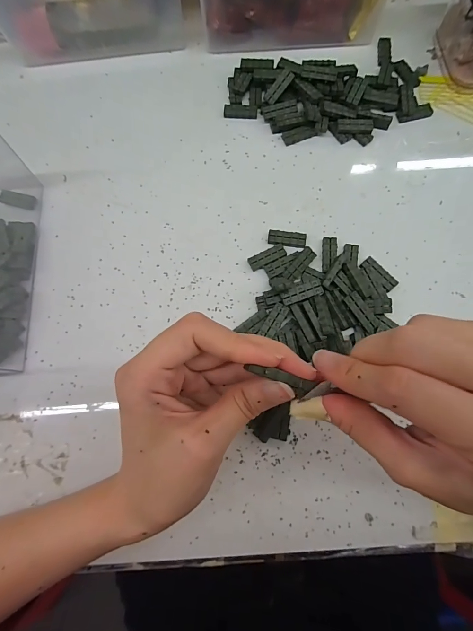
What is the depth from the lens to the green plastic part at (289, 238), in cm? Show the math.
Opposite edges: (267, 236), (306, 241)
Physical size parallel to the image plane ≈ 3.3 cm
Size in pixels = √((306 − 267)² + (241 − 236)²) = 39 px
Focal length ≈ 330 px
Distance from the camera = focal length × physical size / size in pixels = 330 × 3.3 / 39 = 27.9 cm
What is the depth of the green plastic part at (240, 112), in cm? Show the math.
Opposite edges: (223, 110), (257, 112)
Physical size parallel to the image plane ≈ 3.3 cm
Size in pixels = √((257 − 223)² + (112 − 110)²) = 34 px
Distance from the camera = focal length × physical size / size in pixels = 330 × 3.3 / 34 = 32.0 cm
